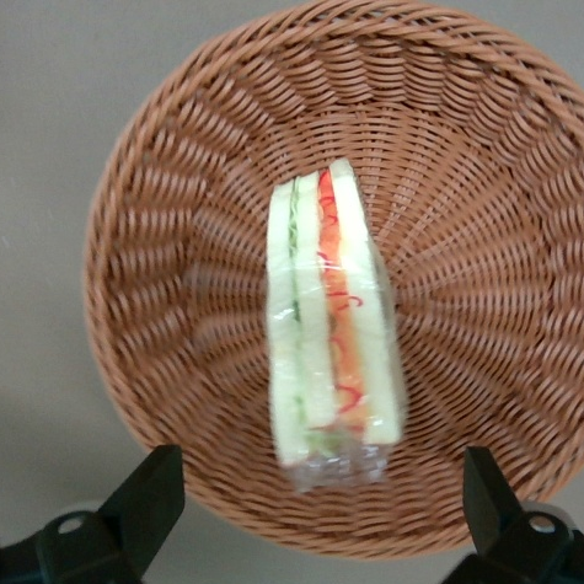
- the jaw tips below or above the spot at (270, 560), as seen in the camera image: Above.
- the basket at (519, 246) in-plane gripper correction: 10.3 centimeters to the right, then 6.5 centimeters up.
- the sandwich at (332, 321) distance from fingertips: 5.8 centimeters.
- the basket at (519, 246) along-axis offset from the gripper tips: 12.1 centimeters.
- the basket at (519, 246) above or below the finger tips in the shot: Above.
